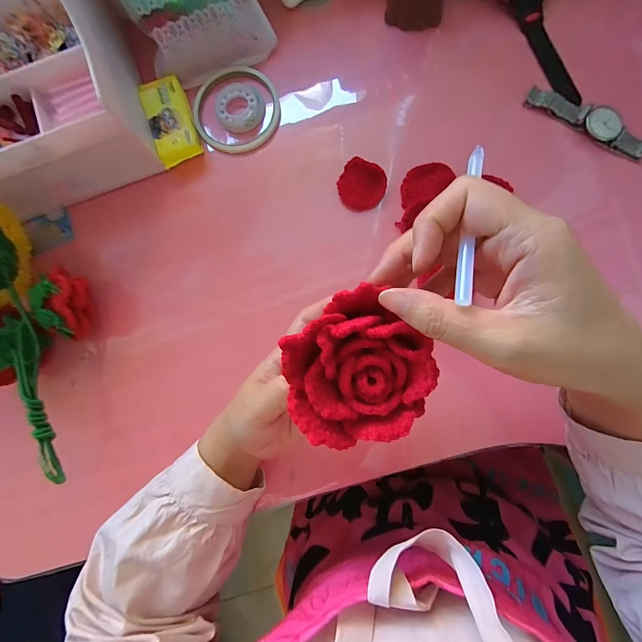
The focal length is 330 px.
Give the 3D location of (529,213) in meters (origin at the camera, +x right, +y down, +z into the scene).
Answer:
(0.089, -0.046, 0.140)

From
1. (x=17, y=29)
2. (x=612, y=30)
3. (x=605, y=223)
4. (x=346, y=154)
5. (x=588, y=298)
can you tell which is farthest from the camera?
(x=346, y=154)

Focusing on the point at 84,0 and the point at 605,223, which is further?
the point at 605,223

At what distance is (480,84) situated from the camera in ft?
2.070

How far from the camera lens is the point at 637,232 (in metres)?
0.548

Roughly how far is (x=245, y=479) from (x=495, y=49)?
77.7 centimetres

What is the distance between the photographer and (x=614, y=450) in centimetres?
20.3

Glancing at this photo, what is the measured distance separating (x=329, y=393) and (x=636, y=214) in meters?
0.653

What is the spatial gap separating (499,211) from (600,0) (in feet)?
1.715

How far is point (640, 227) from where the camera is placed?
0.540 m

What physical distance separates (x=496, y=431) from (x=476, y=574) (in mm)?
210

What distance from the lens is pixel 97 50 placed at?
10.33 inches

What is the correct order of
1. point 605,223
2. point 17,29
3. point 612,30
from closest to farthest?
point 17,29
point 612,30
point 605,223

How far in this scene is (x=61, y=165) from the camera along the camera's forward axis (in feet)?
0.947

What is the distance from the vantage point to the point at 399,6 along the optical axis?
12.62 inches

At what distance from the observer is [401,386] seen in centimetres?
18.7

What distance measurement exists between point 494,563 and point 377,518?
0.124 meters

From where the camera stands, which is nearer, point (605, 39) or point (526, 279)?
point (526, 279)

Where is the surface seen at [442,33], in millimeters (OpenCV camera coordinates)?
(223, -525, 598)

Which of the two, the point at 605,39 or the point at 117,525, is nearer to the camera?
the point at 117,525

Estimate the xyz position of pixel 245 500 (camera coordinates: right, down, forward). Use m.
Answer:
(-0.062, 0.147, 0.268)

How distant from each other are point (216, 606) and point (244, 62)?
1.747 ft

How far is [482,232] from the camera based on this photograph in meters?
0.148
